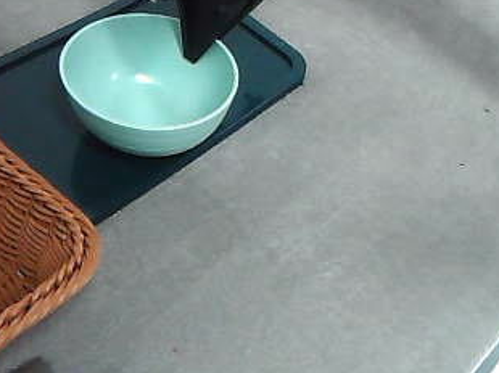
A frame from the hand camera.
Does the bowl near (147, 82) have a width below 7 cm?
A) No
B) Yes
A
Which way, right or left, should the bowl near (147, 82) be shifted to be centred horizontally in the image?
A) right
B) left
A
